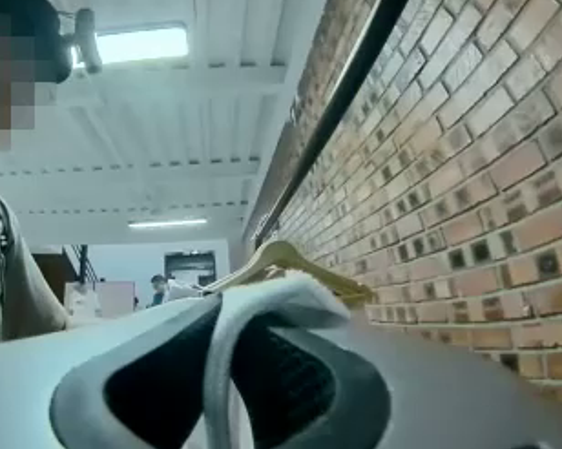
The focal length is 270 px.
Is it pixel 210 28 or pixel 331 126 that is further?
pixel 210 28

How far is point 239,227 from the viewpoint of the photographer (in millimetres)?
4717

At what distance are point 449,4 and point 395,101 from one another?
1.042 feet

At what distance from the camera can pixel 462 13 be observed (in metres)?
0.451

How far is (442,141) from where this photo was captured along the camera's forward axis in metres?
0.626

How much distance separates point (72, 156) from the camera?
2294 mm

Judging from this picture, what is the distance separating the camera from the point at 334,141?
3.882 ft

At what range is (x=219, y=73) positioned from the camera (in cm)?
170.8

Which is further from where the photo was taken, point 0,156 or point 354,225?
point 0,156

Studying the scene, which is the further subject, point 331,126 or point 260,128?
point 260,128

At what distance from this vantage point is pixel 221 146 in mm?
2768

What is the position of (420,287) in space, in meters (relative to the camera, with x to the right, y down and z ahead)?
(0.396, 0.187, 0.785)

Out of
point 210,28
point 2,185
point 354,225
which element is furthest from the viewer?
point 2,185

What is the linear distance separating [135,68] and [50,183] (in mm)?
2192

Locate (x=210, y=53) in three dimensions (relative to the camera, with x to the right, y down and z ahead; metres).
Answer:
(-0.445, -1.142, 1.573)

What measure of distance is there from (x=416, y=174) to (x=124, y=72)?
6.215 feet

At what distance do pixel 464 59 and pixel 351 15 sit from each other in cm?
54.5

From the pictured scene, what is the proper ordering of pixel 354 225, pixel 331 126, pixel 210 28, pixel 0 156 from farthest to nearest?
pixel 0 156 > pixel 210 28 > pixel 354 225 > pixel 331 126

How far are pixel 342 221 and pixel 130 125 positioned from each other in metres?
1.990

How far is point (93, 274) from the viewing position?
5514 mm

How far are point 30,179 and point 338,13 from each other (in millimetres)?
3637

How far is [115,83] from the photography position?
4.930 ft

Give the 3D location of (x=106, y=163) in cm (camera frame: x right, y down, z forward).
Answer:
(-190.4, -61.2, 258.4)
